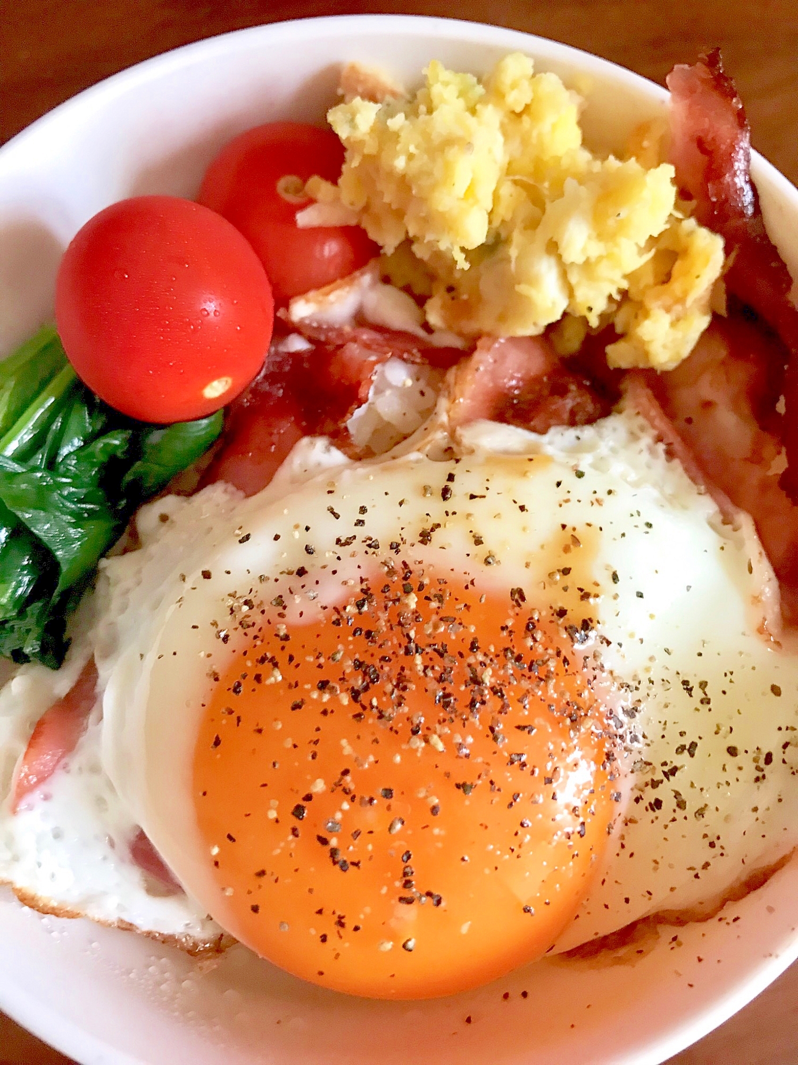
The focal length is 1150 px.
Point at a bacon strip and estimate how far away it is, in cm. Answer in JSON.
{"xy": [521, 387], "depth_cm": 14.0}
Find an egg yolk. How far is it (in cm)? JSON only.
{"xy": [404, 786], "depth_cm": 11.9}
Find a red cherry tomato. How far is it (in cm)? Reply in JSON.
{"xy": [164, 309], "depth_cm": 12.4}
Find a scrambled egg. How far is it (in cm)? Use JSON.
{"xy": [524, 216], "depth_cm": 13.3}
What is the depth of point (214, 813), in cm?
12.1
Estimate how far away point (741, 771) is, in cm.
13.0
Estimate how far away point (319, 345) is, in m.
0.142
